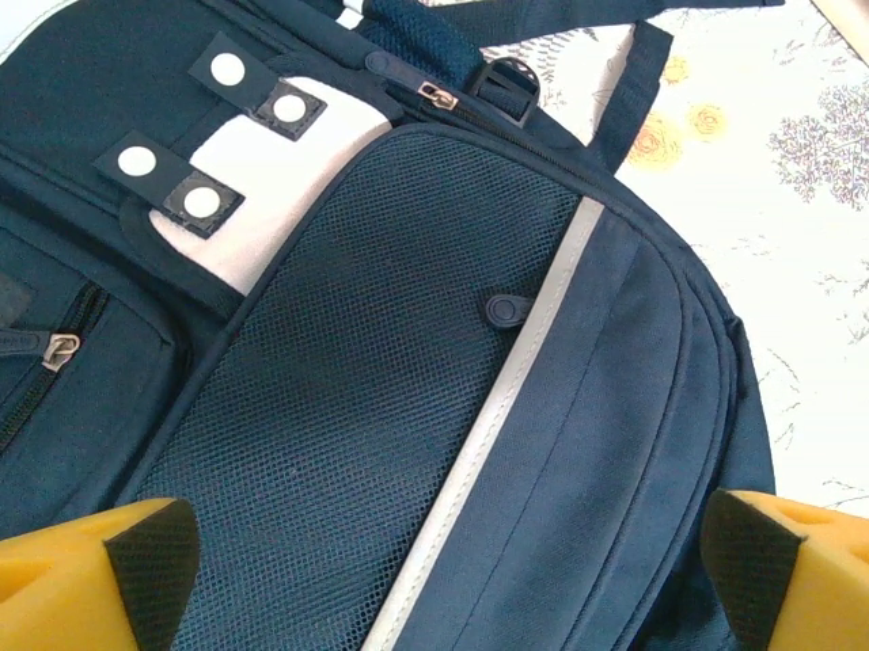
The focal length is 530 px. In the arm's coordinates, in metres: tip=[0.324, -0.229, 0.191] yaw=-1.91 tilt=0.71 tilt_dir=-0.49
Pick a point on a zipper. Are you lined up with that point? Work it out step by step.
Zipper: pixel (59, 346)
Spot straight below the gripper: (414, 491)
Gap right in the picture: about -0.133 m
Gap up in the picture: about 0.053 m
Picture right, in the arm's axes = (cos(yaw), sin(yaw)) = (cos(-1.91), sin(-1.91)) = (-0.333, -0.943)
Picture up, in the arm's axes = (-sin(yaw), cos(yaw)) = (0.943, -0.333)
Move = gap right * picture right + gap up * picture up = -0.133 * (-0.333, -0.943) + 0.053 * (0.943, -0.333) = (0.094, 0.108) m
Target = tip + move = (0.324, -0.229) + (0.094, 0.108) = (0.418, -0.121) m
Distance to move = sqrt(0.094^2 + 0.108^2) = 0.143 m
Lined up (within 0.02 m)? 0.143 >= 0.02, so no
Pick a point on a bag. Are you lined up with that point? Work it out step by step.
Bag: pixel (378, 322)
Spot straight below the gripper: (414, 491)
Gap right in the picture: about -0.014 m
Gap up in the picture: about 0.061 m
Picture right, in the arm's axes = (cos(yaw), sin(yaw)) = (cos(-1.91), sin(-1.91)) = (-0.333, -0.943)
Picture up, in the arm's axes = (-sin(yaw), cos(yaw)) = (0.943, -0.333)
Move = gap right * picture right + gap up * picture up = -0.014 * (-0.333, -0.943) + 0.061 * (0.943, -0.333) = (0.062, -0.007) m
Target = tip + move = (0.324, -0.229) + (0.062, -0.007) = (0.386, -0.236) m
Distance to move = sqrt(0.062^2 + (-0.007)^2) = 0.062 m
Lined up (within 0.02 m)? 0.062 >= 0.02, so no
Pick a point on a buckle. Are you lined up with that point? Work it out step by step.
Buckle: pixel (508, 75)
Spot straight below the gripper: (414, 491)
Gap right in the picture: about 0.051 m
Gap up in the picture: about 0.203 m
Picture right, in the arm's axes = (cos(yaw), sin(yaw)) = (cos(-1.91), sin(-1.91)) = (-0.333, -0.943)
Picture up, in the arm's axes = (-sin(yaw), cos(yaw)) = (0.943, -0.333)
Move = gap right * picture right + gap up * picture up = 0.051 * (-0.333, -0.943) + 0.203 * (0.943, -0.333) = (0.174, -0.116) m
Target = tip + move = (0.324, -0.229) + (0.174, -0.116) = (0.498, -0.345) m
Distance to move = sqrt(0.174^2 + (-0.116)^2) = 0.209 m
Lined up (within 0.02 m)? 0.209 >= 0.02, so no
